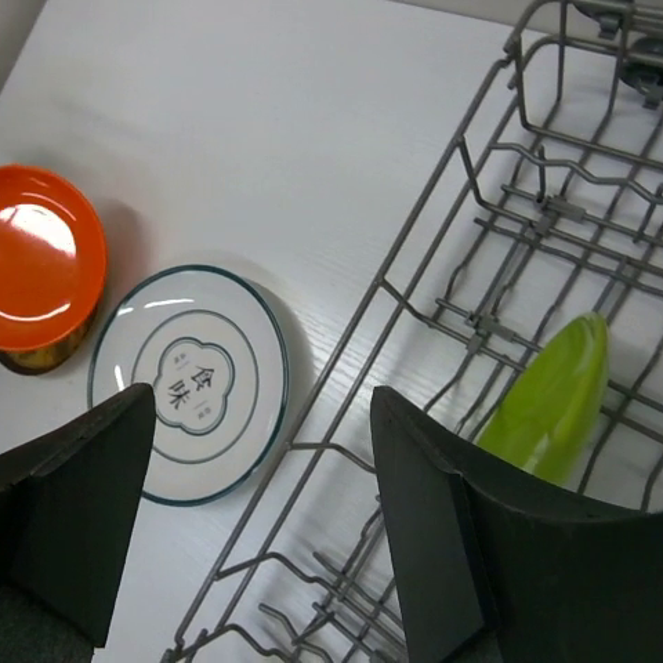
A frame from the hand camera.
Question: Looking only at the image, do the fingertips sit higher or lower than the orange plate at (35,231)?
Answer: Lower

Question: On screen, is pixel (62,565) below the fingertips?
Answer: Yes

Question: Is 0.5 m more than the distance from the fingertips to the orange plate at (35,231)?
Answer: Yes

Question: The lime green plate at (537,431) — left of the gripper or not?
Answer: No

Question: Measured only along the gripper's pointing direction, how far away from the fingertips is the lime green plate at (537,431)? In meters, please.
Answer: 0.031

